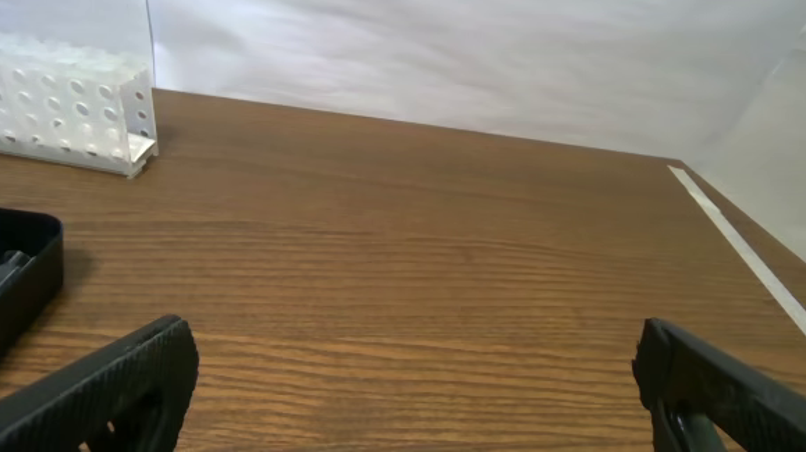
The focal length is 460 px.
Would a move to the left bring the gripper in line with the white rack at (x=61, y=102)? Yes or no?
yes

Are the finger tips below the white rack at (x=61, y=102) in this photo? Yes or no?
yes

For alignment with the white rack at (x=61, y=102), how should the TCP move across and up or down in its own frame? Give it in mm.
294 mm to the left, then 27 mm down

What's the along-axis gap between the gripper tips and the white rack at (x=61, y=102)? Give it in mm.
288 mm

